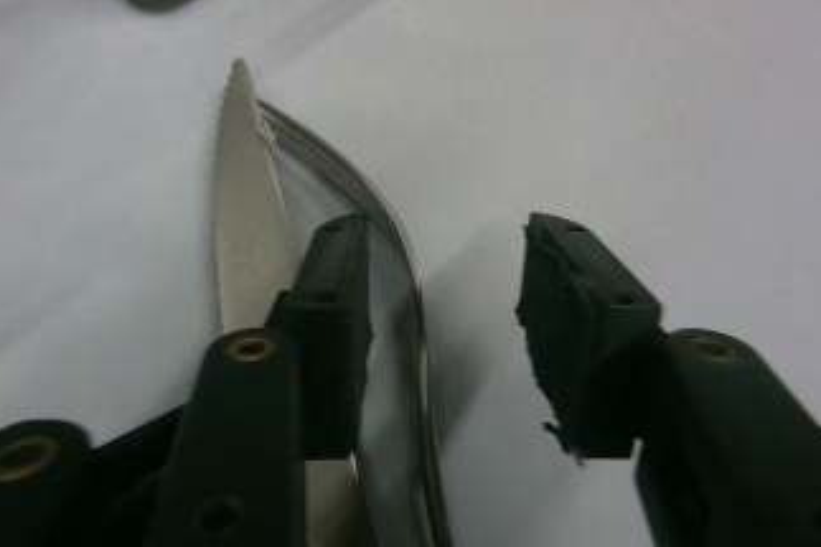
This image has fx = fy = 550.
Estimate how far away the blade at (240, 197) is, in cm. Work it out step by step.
Physical span ≈ 1.5 cm
Opposite edges: (217, 197), (283, 197)
Apparent span = 283 - 217 = 66 px
Distance = focal length × physical span / apparent span = 550 × 1.5 / 66 = 12.5 cm
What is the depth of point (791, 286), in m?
0.137
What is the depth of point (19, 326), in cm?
11.5
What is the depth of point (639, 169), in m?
0.147
